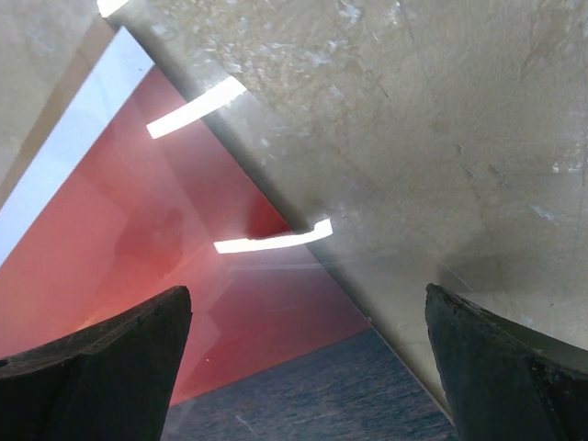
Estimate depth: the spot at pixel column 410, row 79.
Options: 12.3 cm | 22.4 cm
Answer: 12.3 cm
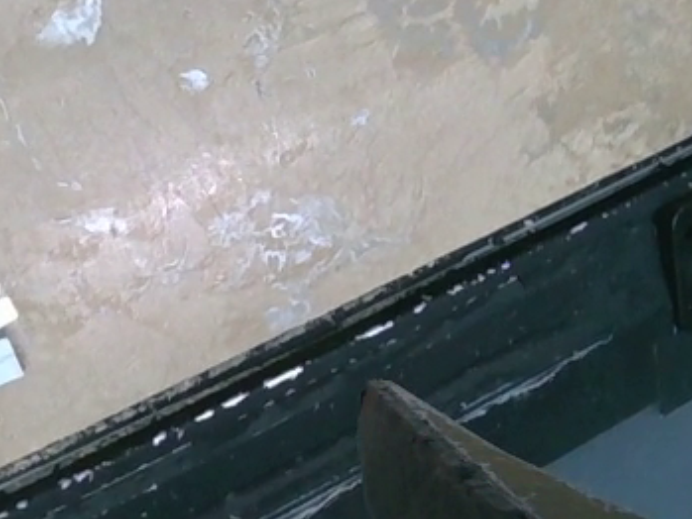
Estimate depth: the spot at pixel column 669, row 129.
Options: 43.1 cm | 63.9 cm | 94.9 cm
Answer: 43.1 cm
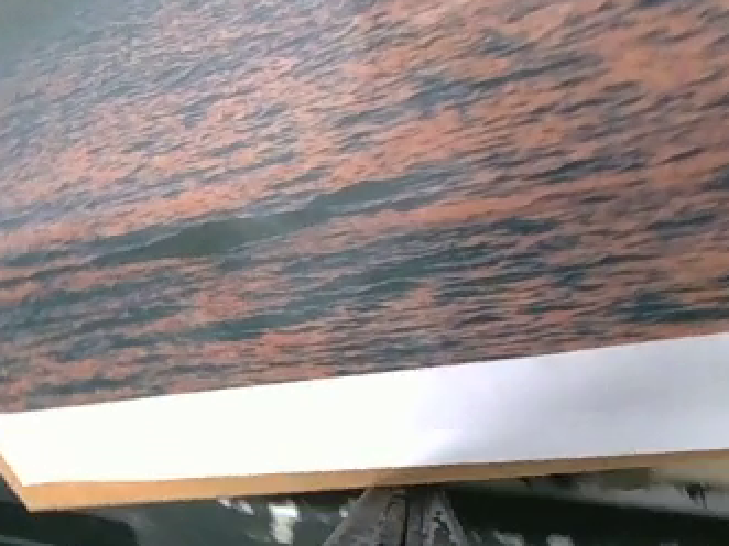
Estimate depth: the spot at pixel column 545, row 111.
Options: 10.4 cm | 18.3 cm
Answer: 10.4 cm
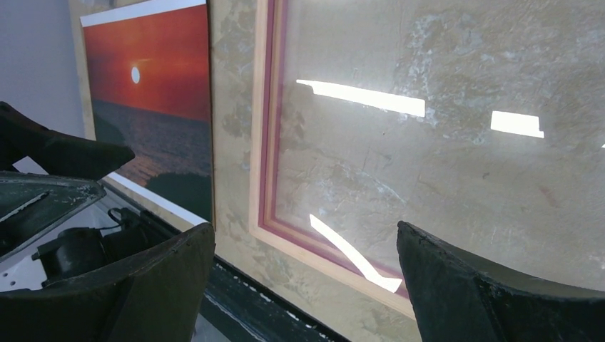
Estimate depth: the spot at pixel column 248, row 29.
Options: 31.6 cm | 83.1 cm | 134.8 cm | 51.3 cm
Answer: 31.6 cm
